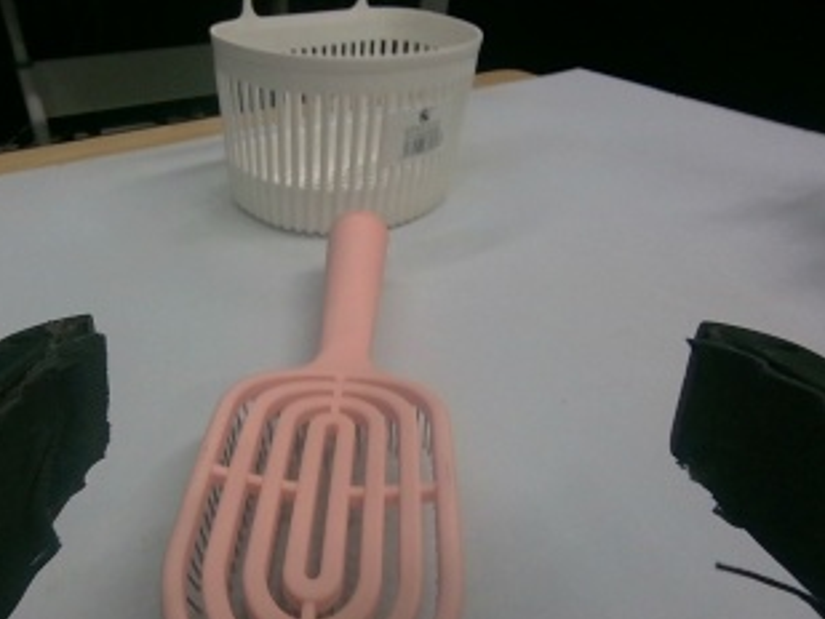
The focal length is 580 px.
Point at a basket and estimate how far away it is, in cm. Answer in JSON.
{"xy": [348, 118], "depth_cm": 29.6}
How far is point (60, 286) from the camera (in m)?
0.291
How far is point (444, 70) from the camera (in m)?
0.303
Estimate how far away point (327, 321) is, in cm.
23.7
